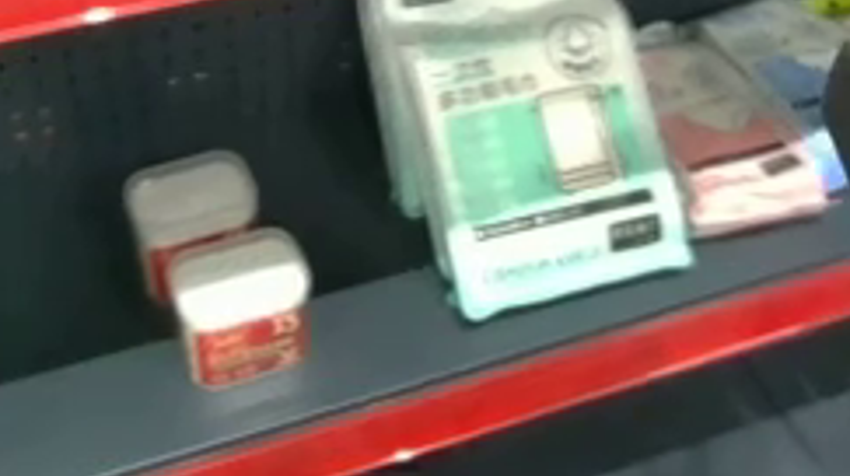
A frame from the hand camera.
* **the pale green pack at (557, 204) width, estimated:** 17 centimetres.
